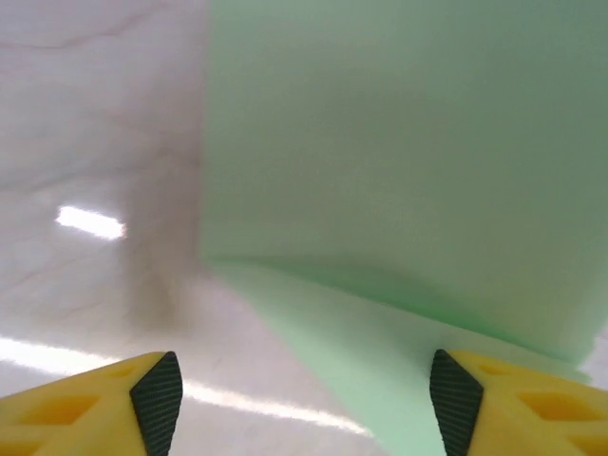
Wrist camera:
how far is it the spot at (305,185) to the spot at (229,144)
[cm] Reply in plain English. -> The distance separating the spot at (305,185) and the spot at (229,144) is roughly 2.1 cm.
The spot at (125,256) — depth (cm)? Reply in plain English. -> From where the picture was taken, the spot at (125,256) is about 9.7 cm away.
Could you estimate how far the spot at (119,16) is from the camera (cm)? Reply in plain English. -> The spot at (119,16) has a depth from the camera of 7.7 cm.
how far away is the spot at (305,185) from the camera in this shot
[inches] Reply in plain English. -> From the lens, the spot at (305,185) is about 3.7 in away.
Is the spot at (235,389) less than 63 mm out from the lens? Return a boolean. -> False
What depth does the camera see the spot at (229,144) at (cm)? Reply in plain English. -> The camera is separated from the spot at (229,144) by 8.9 cm.
